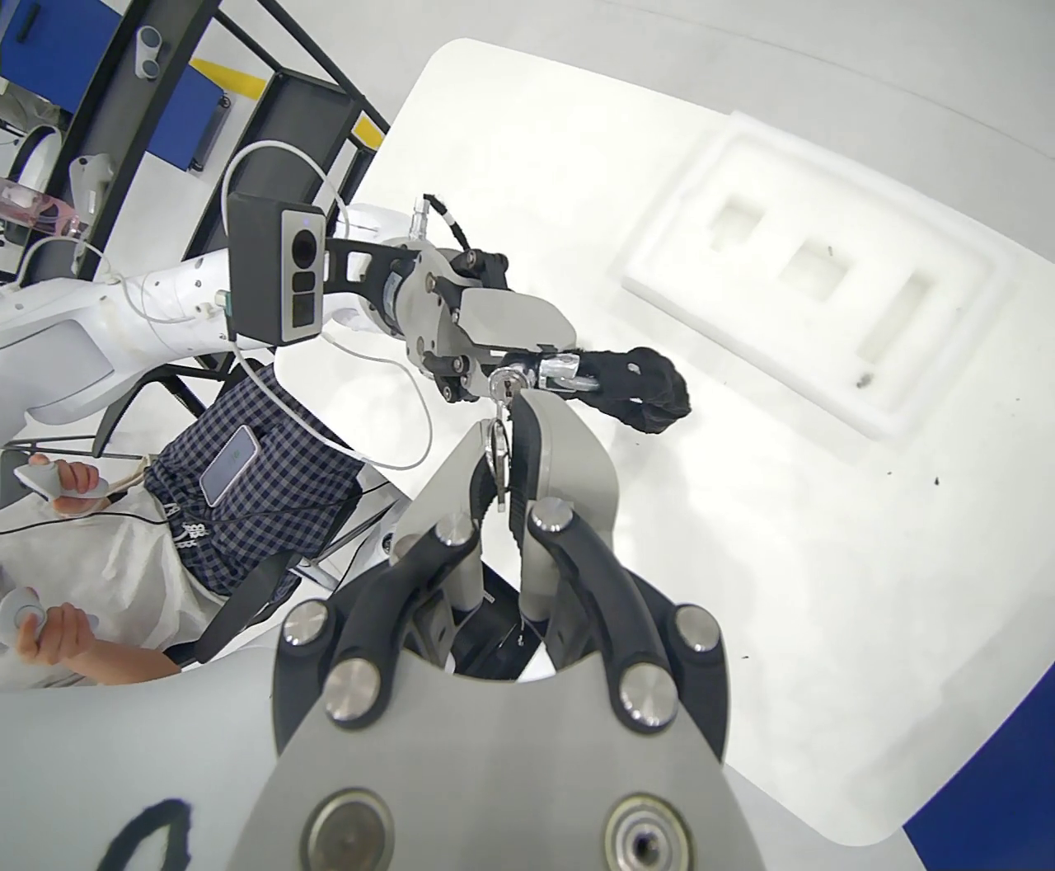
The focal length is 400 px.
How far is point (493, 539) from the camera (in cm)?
50.9
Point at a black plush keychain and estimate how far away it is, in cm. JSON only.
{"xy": [643, 389], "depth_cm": 19.3}
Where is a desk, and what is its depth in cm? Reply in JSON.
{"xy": [824, 595], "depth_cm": 38.4}
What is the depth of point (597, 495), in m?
0.098
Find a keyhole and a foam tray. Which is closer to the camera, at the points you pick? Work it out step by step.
Keyhole: at (503, 382), depth ~ 19.5 cm
Foam tray: at (658, 285), depth ~ 41.5 cm
Comparison: 19.5 < 41.5
Answer: keyhole
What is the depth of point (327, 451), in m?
0.697
